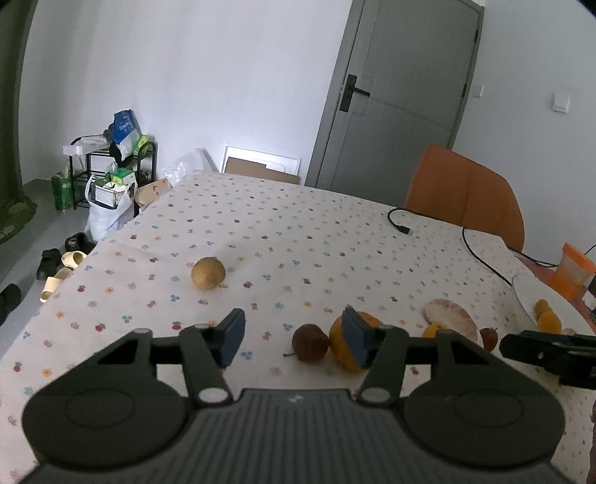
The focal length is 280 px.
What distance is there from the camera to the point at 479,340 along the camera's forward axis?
205 millimetres

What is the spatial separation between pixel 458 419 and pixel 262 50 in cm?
175.3

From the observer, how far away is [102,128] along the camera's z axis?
4.788 ft

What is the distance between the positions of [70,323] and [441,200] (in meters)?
0.803

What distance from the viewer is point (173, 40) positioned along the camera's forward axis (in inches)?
48.21

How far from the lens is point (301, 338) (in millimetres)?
177

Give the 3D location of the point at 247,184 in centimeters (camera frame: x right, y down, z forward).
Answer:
(-8.3, -10.8, 45.1)

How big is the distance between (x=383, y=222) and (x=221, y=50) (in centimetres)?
153.7

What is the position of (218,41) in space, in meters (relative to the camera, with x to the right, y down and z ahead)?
(-0.469, -1.236, 1.257)

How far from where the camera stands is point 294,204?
419 mm

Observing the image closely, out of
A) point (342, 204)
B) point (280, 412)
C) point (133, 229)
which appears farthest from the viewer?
point (342, 204)

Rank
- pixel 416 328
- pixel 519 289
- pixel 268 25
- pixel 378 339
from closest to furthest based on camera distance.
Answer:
1. pixel 378 339
2. pixel 416 328
3. pixel 519 289
4. pixel 268 25

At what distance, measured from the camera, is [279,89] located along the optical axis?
143.3 cm

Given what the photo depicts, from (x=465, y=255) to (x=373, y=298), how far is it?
265 millimetres

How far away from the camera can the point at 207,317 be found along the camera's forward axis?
0.191m

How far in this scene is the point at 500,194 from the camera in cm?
70.4

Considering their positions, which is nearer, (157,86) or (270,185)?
(270,185)

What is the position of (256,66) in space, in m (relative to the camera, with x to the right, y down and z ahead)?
(-0.239, -1.066, 1.357)

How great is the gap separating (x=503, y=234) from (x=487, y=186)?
16.0cm

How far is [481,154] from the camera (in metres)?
1.262

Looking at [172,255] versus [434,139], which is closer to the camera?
[172,255]

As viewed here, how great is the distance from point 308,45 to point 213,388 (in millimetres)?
1734

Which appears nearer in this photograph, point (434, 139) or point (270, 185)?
point (270, 185)
